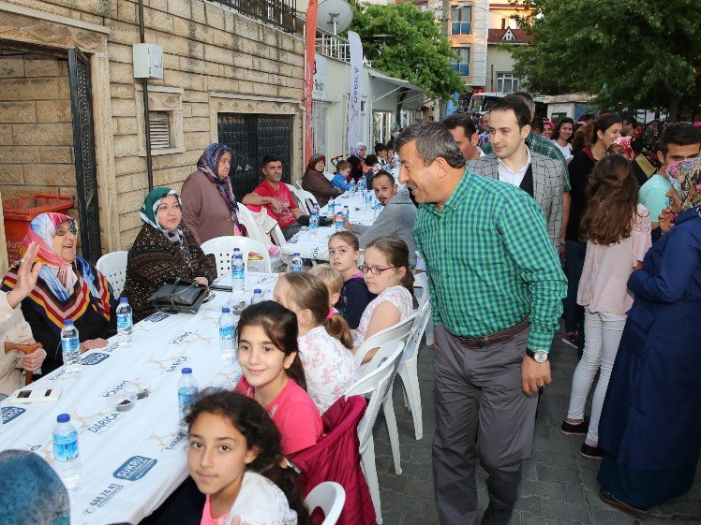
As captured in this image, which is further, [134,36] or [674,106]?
[674,106]

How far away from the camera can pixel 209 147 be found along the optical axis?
5.88m

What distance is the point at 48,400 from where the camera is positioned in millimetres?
2508

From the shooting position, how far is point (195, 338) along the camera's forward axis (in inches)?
134

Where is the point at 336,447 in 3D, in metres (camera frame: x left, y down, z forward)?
(0.05, 0.65, 2.04)

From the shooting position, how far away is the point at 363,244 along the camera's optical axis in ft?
16.3

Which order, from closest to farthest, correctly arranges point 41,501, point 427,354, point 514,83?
point 41,501, point 427,354, point 514,83

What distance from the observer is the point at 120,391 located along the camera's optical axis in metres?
2.63

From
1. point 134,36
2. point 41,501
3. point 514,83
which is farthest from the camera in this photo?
point 514,83

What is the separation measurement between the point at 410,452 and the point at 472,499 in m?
0.97

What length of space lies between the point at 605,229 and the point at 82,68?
4945 millimetres

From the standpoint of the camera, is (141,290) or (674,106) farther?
(674,106)

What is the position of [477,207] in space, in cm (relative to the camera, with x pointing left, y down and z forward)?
(-53, -23, 246)

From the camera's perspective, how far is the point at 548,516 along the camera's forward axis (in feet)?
10.3

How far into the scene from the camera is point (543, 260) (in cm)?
239

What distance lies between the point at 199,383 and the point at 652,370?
2.27m

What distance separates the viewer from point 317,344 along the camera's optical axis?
281 cm

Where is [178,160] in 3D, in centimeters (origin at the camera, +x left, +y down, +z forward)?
(224, -133, 762)

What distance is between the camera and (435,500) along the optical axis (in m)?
3.17

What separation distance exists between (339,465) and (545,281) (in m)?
1.11

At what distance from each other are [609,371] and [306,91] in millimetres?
9831

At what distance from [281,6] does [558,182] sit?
9458 mm

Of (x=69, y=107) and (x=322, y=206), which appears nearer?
(x=69, y=107)
